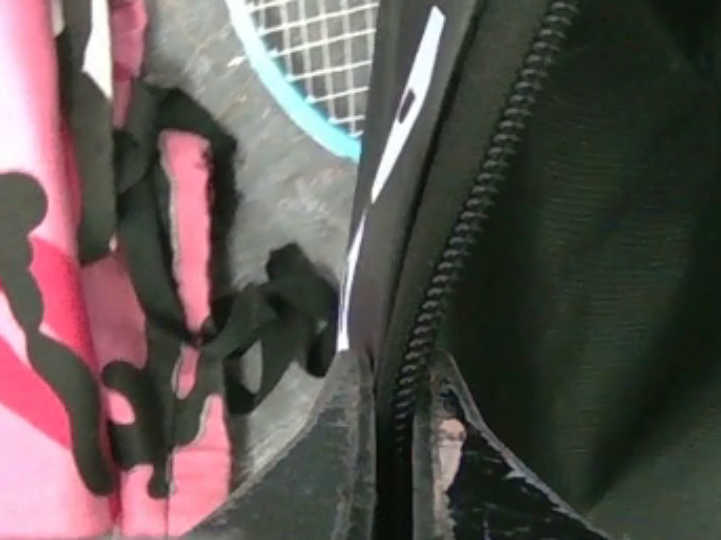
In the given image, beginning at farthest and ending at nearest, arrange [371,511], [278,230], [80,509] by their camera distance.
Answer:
[278,230] > [80,509] > [371,511]

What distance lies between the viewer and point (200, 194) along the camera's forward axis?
31.8cm

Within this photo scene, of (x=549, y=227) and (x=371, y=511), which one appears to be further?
(x=549, y=227)

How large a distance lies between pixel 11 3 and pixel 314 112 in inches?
4.27

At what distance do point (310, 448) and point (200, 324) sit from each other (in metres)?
0.223

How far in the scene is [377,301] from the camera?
4.64 inches

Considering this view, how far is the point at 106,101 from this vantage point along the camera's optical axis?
0.313m

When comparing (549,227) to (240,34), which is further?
(240,34)

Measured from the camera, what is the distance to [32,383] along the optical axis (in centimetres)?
30.3

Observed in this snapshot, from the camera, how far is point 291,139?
0.329 meters

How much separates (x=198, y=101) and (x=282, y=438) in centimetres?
12.7

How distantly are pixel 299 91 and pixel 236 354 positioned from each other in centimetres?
9.3

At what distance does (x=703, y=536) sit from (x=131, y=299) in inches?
8.32

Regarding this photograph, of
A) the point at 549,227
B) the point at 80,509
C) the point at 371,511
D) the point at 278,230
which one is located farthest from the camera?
the point at 278,230

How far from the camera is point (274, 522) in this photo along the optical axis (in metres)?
0.081

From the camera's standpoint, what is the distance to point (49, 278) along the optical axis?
30.0 cm

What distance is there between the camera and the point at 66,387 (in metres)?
0.302

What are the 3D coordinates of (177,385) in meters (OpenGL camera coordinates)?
(-0.064, -0.041, -0.326)

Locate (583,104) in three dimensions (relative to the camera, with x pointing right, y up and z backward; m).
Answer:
(0.050, 0.037, -0.199)

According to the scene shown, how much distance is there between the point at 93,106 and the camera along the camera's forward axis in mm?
314

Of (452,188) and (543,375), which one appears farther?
(543,375)

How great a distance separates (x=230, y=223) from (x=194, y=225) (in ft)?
0.062

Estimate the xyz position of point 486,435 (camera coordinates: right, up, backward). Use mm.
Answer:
(15, -19, -104)
